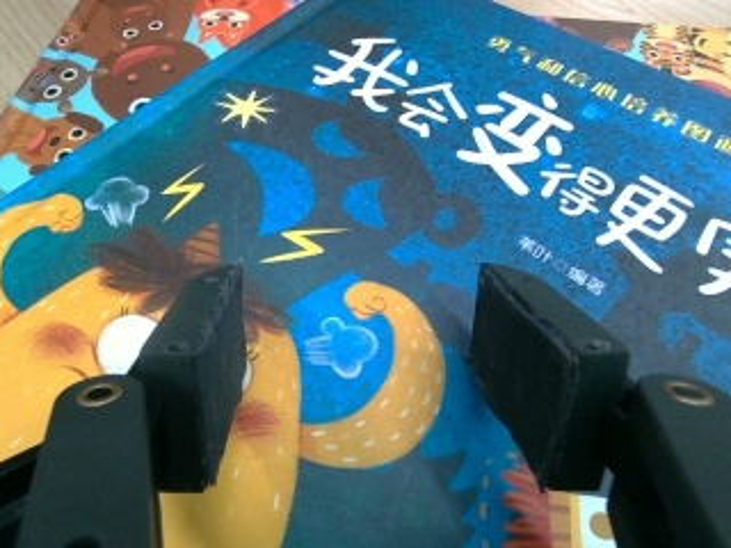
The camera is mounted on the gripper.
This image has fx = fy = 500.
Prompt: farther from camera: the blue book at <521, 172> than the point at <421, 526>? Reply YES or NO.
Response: YES

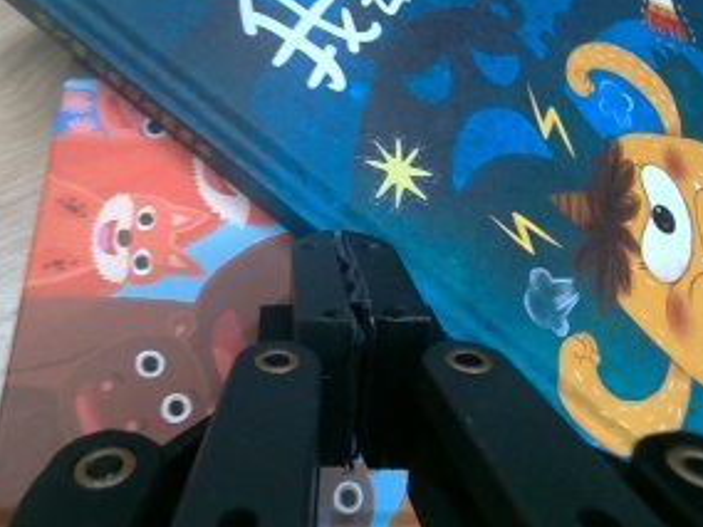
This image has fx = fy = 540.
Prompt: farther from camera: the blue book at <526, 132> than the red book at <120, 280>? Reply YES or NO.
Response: YES

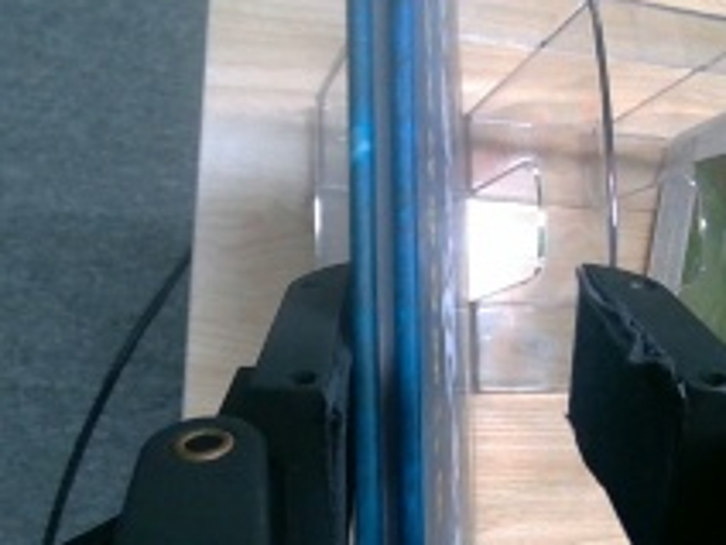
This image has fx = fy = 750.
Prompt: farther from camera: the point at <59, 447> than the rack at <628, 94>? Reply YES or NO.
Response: YES

